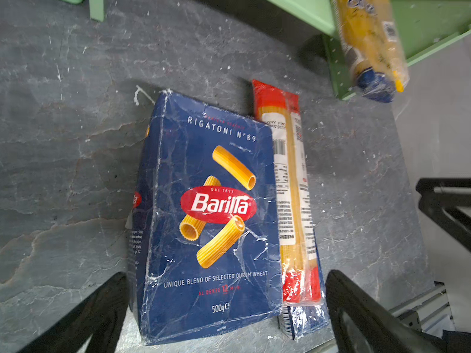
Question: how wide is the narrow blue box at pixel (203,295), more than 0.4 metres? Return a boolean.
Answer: false

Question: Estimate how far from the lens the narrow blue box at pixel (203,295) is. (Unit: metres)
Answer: around 0.18 metres

